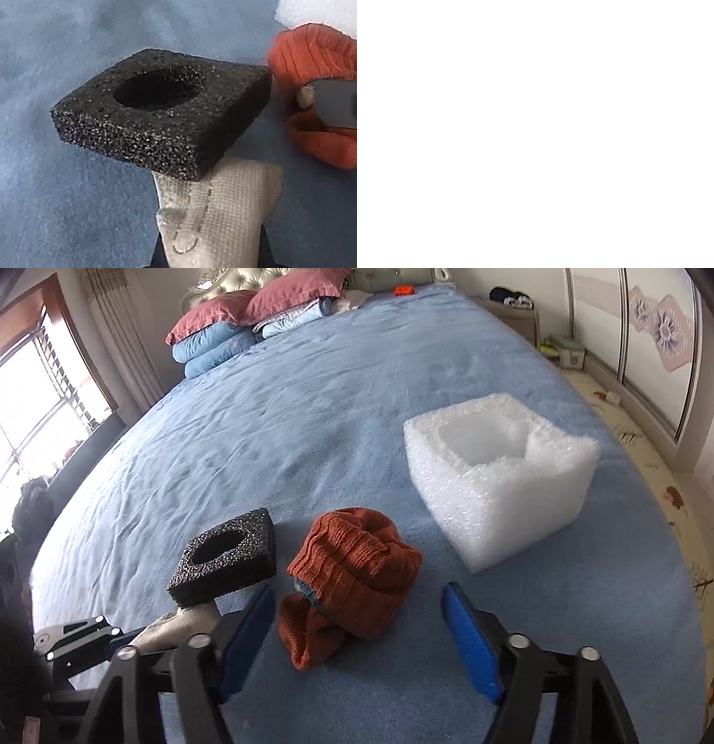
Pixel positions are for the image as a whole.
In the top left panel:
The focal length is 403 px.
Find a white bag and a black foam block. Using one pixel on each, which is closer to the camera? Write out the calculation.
White bag: at (216, 247), depth ≈ 9.8 cm
Black foam block: at (161, 123), depth ≈ 12.8 cm
Comparison: 9.8 < 12.8
Answer: white bag
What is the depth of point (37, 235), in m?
0.136
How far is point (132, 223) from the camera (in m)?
0.146
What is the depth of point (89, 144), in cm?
13.8
